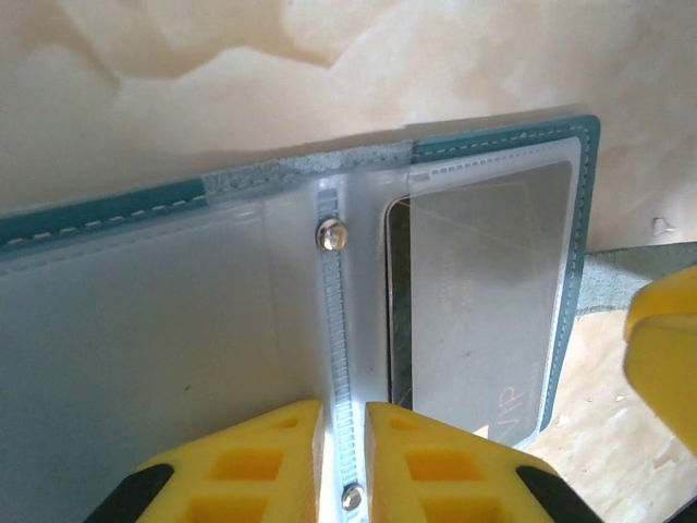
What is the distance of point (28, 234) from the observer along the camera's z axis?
62 millimetres

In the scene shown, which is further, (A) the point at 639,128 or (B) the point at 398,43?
(A) the point at 639,128

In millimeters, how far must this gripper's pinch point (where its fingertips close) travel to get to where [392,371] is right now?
16

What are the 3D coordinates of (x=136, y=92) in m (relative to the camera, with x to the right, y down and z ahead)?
(-0.030, -0.026, 0.063)

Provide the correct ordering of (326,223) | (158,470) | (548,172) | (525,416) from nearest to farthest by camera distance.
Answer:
(158,470)
(326,223)
(548,172)
(525,416)

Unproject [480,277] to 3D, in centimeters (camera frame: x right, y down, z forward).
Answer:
(3.5, 0.3, 10.6)

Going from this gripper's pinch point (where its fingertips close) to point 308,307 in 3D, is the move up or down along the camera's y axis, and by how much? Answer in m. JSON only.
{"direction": "up", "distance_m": 0.026}

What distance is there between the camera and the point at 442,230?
96 mm

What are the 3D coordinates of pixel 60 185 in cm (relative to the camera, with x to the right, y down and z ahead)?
(-4.1, -1.2, 6.3)

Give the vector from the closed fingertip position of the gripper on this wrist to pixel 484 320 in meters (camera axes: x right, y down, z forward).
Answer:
(0.036, -0.020, 0.018)

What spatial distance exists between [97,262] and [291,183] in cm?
3.4

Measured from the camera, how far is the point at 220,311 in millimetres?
78

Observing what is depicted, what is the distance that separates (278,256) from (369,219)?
0.020 m

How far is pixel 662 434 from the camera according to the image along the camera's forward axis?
21.9cm

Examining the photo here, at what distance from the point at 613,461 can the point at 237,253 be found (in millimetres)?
215

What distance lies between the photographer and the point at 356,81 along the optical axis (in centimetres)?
7.9

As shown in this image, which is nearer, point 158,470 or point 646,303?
point 158,470

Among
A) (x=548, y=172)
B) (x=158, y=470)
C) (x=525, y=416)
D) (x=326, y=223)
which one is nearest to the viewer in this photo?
(x=158, y=470)

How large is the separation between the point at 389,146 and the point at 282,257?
3.1 centimetres

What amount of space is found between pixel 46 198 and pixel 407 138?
6.5 cm

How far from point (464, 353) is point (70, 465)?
0.291 feet

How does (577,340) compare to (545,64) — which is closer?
(545,64)

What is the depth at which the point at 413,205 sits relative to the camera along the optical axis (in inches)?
3.56

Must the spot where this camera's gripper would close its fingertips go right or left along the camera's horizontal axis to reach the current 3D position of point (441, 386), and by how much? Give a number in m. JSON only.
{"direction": "right", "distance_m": 0.025}

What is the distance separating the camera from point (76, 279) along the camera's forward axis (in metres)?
0.066

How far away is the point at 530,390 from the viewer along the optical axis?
5.16 inches

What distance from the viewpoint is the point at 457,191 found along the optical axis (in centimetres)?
9.5
